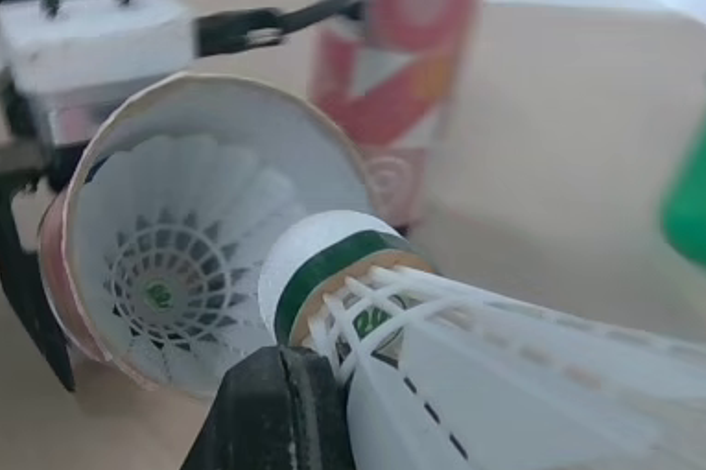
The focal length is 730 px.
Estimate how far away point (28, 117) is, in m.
0.226
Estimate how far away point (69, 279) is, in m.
0.166
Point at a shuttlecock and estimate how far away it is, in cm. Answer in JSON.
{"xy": [200, 172], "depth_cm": 17.8}
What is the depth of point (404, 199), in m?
0.359
